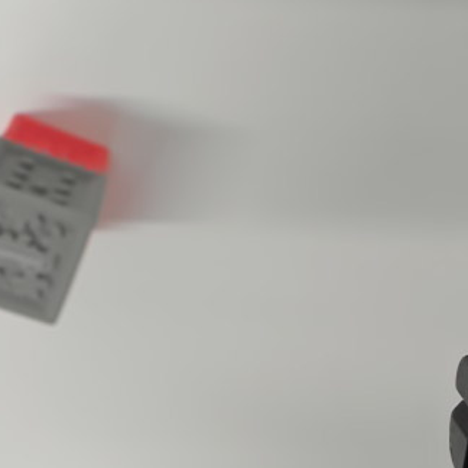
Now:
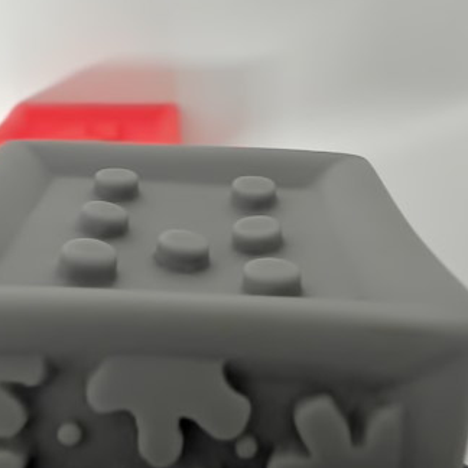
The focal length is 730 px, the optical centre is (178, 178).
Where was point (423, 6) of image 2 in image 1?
[261, 152]
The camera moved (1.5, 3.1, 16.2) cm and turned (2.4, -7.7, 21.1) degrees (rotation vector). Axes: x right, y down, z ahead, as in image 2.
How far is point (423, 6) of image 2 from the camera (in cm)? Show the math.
Same point in image 1: (261, 152)
Lens distortion: small
Without the rotation = (261, 152) rotated by (-2.4, 7.7, -21.1) degrees = (350, 135)
Disparity in y = 135 - 6 = 129 px
Pixels from centre = 135 - 178 = -43 px
Depth = (focal length * move down - pixels from centre * move ahead) / disparity = (730 * 3.1 - (-43) * 16.2) / 129 = (2263 - (-696.6)) / 129 = 2959.6 / 129 = 22.9 cm
